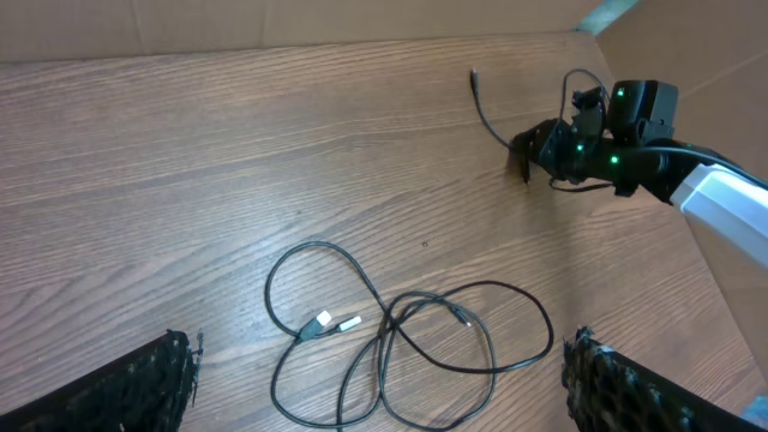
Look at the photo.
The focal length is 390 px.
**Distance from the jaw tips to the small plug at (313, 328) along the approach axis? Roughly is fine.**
0.28 m

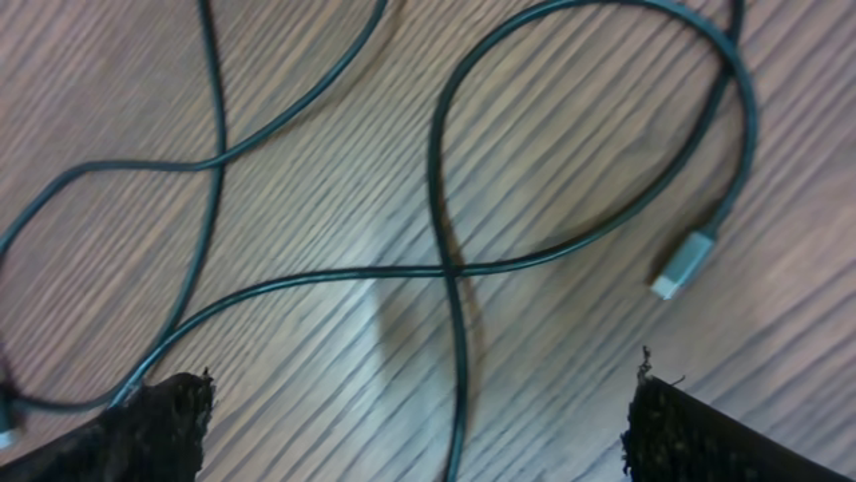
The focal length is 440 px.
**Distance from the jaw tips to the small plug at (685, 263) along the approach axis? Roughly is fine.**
0.07 m

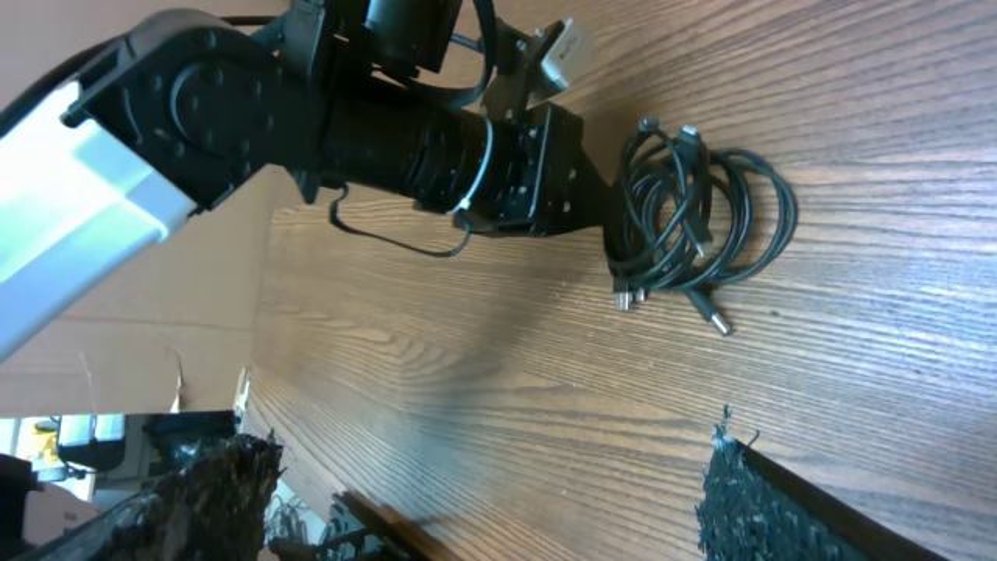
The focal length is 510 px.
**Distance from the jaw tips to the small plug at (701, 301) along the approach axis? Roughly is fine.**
0.22 m

